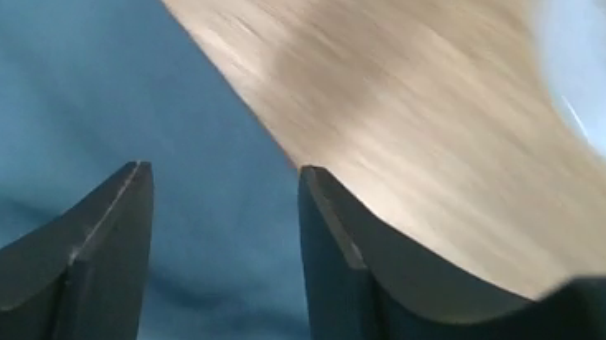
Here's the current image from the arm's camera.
What is the current distance between the fingertips and the blue cloth at pixel (35, 68)?
Answer:
Straight-line range from the fingertips to the blue cloth at pixel (35, 68): 5.7 inches.
